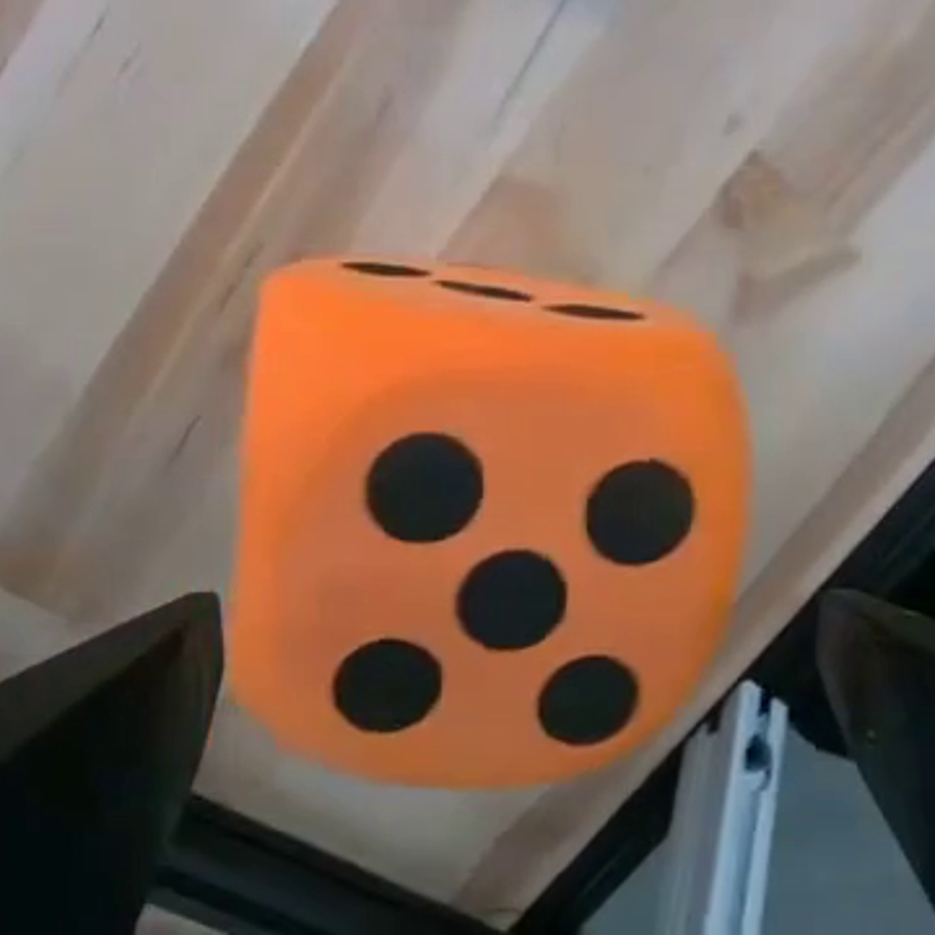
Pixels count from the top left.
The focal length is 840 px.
Prompt: what depth is the orange-red die at (497, 466) at
No need to be exact.
Response: 0.12 m.

Prompt: Going by the picture from the wrist, should the gripper shift up or shift down to point at the orange-red die at (497, 466)?
Response: Up.

